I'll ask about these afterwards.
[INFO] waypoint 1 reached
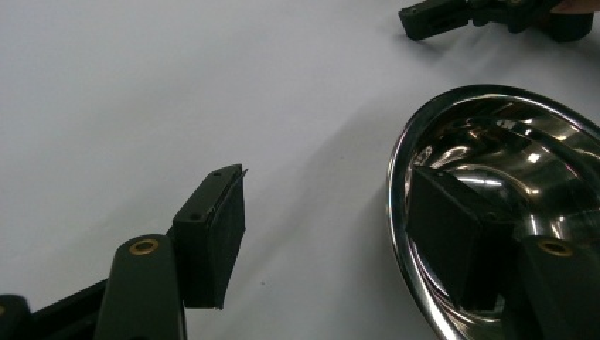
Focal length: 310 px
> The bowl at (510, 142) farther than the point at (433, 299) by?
2.4 inches.
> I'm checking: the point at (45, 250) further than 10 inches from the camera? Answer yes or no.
No.
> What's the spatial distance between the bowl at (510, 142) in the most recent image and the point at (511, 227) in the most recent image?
4.6 inches.
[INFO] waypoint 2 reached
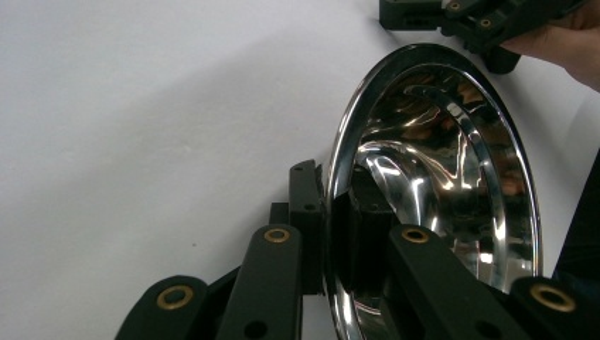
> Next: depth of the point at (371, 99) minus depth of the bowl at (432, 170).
-3.1 inches.
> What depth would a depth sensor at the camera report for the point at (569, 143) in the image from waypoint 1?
5.8 inches.
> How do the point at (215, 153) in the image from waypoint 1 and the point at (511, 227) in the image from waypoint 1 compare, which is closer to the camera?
The point at (511, 227) in the image from waypoint 1.
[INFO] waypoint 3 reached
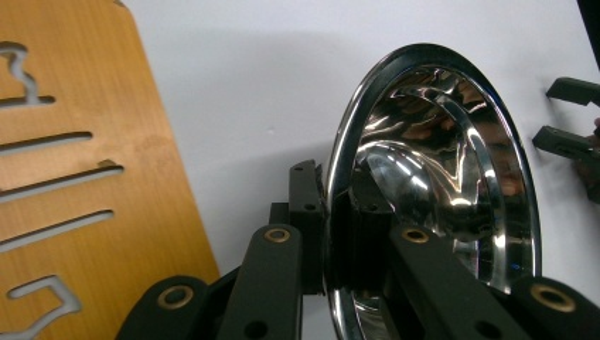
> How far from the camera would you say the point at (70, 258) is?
4.1 inches.
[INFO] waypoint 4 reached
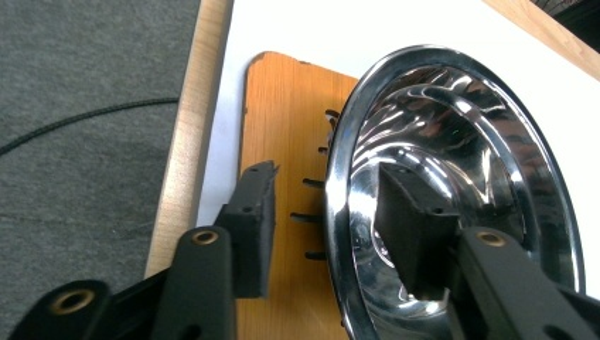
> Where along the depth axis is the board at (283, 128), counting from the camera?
5.3 inches.
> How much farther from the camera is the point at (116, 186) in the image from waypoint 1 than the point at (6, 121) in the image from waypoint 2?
1.6 inches.
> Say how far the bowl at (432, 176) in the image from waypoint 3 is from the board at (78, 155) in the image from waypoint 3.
6.7 inches.
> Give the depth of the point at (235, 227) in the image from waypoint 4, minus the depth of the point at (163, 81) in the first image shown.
-4.0 inches.
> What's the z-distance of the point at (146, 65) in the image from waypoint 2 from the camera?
5.4 inches.
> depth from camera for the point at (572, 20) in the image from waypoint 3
17.3 inches.
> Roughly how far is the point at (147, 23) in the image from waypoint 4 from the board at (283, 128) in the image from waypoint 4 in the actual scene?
34.4 inches.
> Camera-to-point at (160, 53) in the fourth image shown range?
32.1 inches.
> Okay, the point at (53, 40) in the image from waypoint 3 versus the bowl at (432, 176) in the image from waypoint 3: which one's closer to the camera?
The point at (53, 40) in the image from waypoint 3.
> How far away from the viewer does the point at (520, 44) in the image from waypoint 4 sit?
10.7 inches.
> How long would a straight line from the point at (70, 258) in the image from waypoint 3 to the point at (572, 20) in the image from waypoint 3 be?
24.6 inches.
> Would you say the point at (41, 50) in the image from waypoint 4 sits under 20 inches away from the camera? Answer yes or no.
No.
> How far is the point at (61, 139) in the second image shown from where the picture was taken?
4.6 inches.
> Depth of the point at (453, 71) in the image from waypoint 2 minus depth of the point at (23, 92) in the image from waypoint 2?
1.4 inches.
